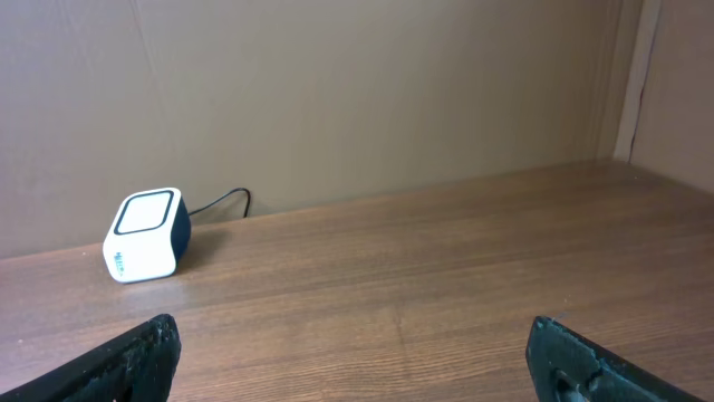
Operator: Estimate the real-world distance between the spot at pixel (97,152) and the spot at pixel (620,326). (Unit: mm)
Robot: Around 729mm
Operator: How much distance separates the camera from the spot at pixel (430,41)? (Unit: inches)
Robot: Around 22.3in
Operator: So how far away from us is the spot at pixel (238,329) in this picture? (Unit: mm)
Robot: Around 380mm
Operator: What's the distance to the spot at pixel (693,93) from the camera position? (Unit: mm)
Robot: Around 524mm
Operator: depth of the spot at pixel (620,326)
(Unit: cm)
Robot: Around 32.1cm
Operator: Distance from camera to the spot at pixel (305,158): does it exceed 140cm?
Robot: Nope
